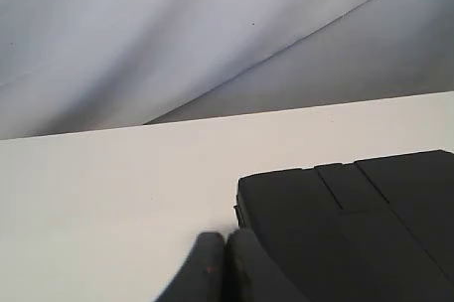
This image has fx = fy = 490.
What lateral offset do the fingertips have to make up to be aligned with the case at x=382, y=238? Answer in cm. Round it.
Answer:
11 right
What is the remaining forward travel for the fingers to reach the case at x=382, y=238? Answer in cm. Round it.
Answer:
20
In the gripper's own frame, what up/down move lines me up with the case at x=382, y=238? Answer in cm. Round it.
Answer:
10 down
